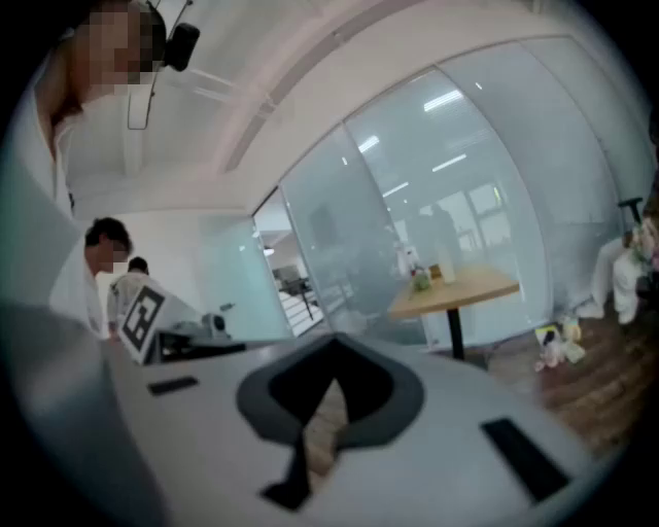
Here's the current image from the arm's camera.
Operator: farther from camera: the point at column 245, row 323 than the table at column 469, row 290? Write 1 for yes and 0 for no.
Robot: 1
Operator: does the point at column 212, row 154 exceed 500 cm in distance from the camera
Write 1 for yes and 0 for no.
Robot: 0
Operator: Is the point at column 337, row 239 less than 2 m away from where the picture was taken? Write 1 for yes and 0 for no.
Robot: 1
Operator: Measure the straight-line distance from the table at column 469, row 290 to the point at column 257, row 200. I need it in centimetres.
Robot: 269.5
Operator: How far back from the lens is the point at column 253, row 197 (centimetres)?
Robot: 230.6
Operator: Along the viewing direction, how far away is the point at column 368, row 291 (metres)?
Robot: 1.444
